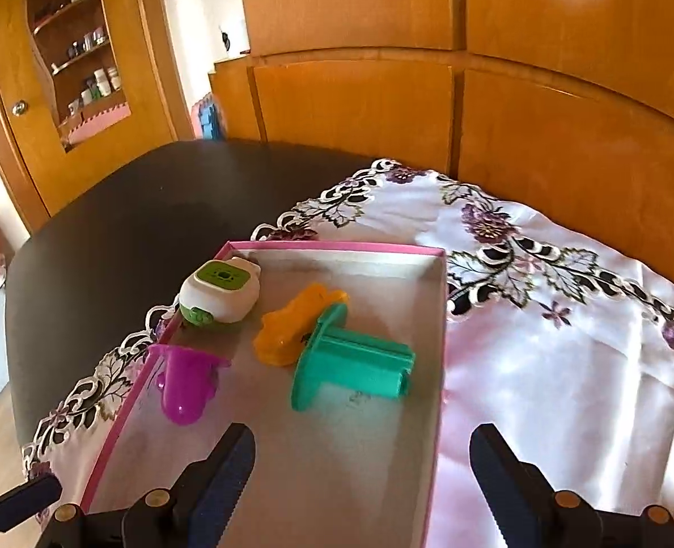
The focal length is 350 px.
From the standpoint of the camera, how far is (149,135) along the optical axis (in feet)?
5.186

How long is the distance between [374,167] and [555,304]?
28.9 centimetres

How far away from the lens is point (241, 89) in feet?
1.978

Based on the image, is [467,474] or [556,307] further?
[556,307]

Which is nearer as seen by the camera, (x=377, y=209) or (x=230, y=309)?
(x=230, y=309)

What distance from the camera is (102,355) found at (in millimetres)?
264

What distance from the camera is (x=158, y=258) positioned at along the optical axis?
36.8 cm

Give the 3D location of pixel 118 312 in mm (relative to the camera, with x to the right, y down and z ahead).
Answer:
(-226, 30, 307)

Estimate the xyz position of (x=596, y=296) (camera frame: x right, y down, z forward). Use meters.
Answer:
(0.224, 0.010, 0.242)

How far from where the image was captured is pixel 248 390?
213 mm

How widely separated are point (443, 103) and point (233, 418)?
0.414m

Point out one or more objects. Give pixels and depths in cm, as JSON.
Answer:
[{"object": "box", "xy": [440, 333], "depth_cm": 19.9}, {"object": "tablecloth", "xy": [567, 367], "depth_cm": 19.6}, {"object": "green spool", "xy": [352, 365], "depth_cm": 18.6}]

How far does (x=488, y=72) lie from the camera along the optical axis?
32.8 centimetres

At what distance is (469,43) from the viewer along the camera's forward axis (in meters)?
0.320

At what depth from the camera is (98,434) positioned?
0.199 metres

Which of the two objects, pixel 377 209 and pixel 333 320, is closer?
pixel 333 320

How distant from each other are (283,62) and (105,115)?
1740mm

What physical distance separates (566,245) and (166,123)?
1925 millimetres
